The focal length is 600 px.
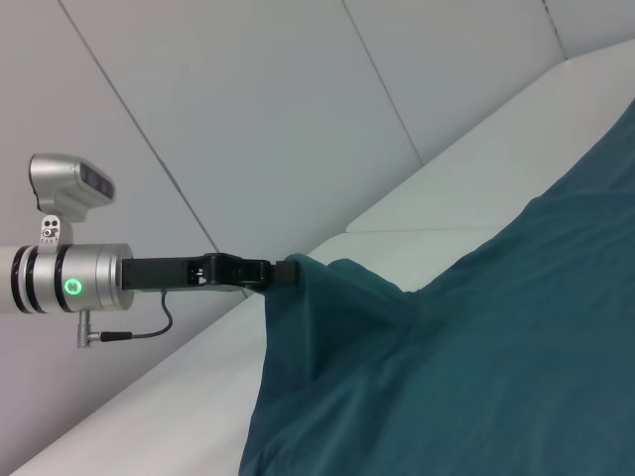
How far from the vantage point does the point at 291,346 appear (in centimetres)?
52.1

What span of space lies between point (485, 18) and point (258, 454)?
0.91 metres

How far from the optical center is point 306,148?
3.099 feet

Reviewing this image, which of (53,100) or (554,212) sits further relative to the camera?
(53,100)

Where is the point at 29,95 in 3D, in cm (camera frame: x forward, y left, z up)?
(76.8, 37.2, 18.3)

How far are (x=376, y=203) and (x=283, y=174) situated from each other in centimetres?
15.8

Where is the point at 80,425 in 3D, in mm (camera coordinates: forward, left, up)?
(762, 304, -233)

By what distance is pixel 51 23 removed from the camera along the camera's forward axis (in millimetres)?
774

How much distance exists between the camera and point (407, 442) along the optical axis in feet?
1.28

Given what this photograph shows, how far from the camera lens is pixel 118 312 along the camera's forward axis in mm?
831

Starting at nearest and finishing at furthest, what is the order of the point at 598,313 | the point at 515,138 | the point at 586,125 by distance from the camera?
the point at 598,313 → the point at 586,125 → the point at 515,138

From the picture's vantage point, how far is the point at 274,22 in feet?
2.99

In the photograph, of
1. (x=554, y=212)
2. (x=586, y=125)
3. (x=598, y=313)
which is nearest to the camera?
(x=598, y=313)

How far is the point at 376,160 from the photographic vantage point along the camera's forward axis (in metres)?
1.00

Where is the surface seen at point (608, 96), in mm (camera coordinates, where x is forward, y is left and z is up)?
(830, -390, 197)

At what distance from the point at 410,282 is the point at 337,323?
0.13 m

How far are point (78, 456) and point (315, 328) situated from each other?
34.6 cm

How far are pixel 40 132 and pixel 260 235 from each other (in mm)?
329

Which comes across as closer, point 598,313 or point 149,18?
point 598,313

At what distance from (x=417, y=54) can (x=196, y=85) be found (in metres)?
0.39

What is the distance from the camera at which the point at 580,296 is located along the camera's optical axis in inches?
17.41

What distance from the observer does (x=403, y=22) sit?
3.320 feet

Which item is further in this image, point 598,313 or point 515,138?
point 515,138
